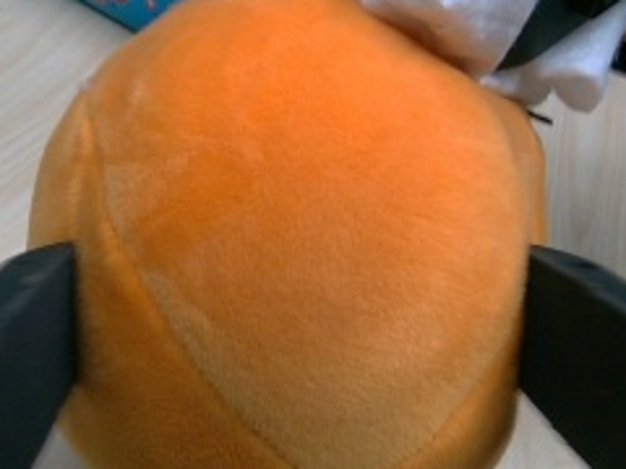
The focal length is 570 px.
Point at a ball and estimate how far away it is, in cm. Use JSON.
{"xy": [303, 248], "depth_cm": 7.5}
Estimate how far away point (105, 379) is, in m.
0.082
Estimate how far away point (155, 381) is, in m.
0.077
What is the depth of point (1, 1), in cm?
31.8
